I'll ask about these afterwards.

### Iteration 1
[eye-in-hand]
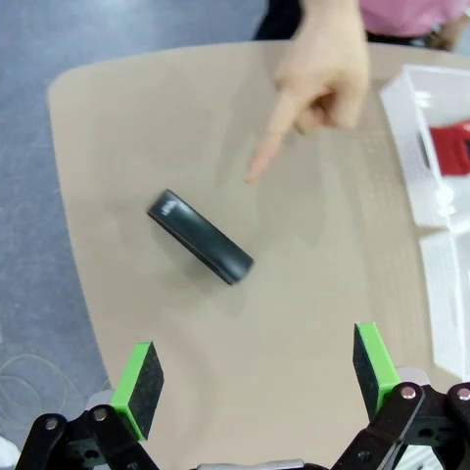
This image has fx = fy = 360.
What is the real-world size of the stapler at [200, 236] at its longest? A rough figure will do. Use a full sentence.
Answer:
Measured along its longest side, the stapler at [200, 236] is about 0.11 metres.
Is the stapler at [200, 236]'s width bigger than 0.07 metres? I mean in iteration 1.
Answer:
no

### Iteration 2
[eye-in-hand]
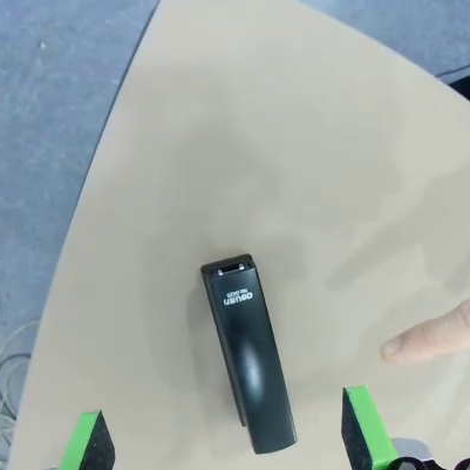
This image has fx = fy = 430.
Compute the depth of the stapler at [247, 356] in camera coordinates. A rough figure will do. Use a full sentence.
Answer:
The stapler at [247, 356] has a depth from the camera of 0.23 metres.
